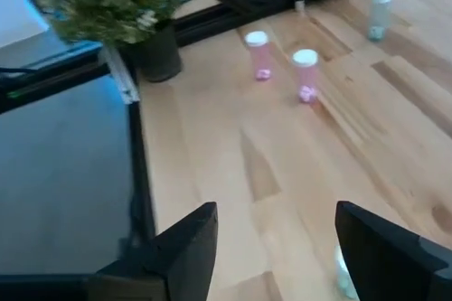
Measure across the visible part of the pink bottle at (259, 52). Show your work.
Physical span ≈ 6.5 cm
Edge pixels: (254, 32), (267, 78)
Span in pixels = √((267 - 254)² + (78 - 32)²) = 48 px
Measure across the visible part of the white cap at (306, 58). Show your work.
Physical span ≈ 2.8 cm
Edge pixels: (292, 58), (317, 58)
Span in pixels = 317 - 292 = 25 px
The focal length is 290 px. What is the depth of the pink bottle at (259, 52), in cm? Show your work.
Distance = focal length · physical span / span in pixels = 290 · 6.5 / 48 = 39.3 cm
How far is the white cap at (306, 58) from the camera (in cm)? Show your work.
Distance = focal length · physical span / span in pixels = 290 · 2.8 / 25 = 32.5 cm
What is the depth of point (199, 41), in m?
0.528
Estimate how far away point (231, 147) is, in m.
0.353
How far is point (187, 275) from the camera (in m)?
0.071
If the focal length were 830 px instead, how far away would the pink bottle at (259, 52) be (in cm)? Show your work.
Distance = focal length · physical span / span in pixels = 830 · 6.5 / 48 = 112.4 cm
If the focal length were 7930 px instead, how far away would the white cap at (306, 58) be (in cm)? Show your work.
Distance = focal length · physical span / span in pixels = 7930 · 2.8 / 25 = 888.2 cm
